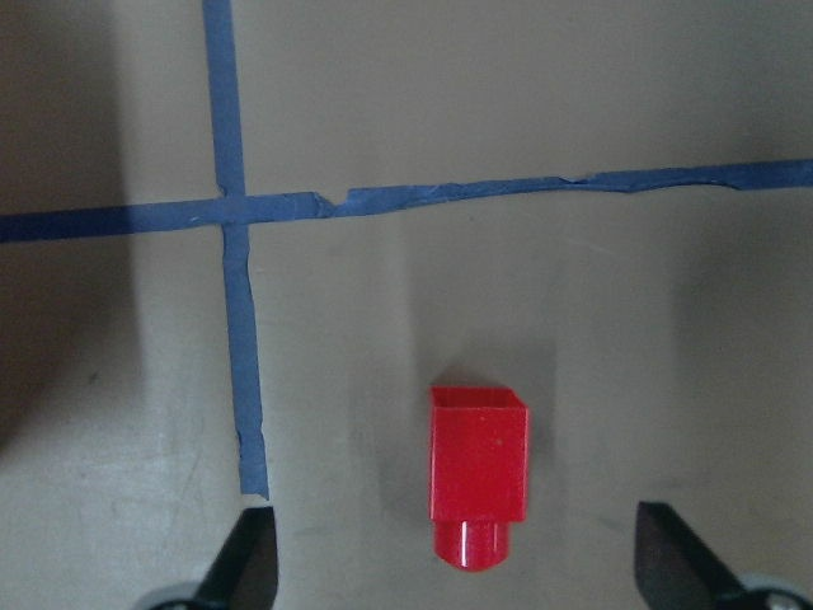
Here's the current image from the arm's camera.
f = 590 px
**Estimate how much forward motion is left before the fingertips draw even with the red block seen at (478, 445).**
Around 2.6 centimeters forward.

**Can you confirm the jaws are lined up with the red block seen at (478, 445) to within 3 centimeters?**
yes

